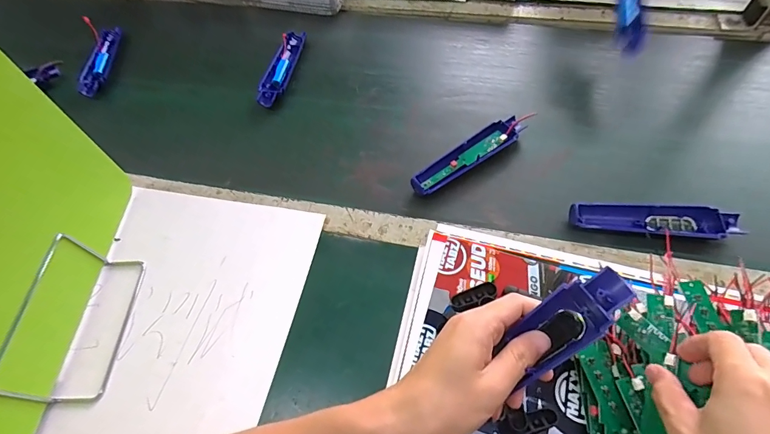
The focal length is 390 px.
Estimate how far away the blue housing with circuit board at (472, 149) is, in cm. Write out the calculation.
Edge pixels: (413, 189), (535, 113)
Physical size ~ 18.5 cm
Size in pixels = sqrt((535 - 413)**2 + (189 - 113)**2) = 144 px
Depth = focal length * physical size / size in pixels = 390 * 18.5 / 144 = 50.1 cm
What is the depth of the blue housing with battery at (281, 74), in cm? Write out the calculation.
Edge pixels: (301, 32), (264, 107)
Physical size ~ 13.0 cm
Size in pixels = sqrt((301 - 264)**2 + (107 - 32)**2) = 84 px
Depth = focal length * physical size / size in pixels = 390 * 13.0 / 84 = 60.4 cm
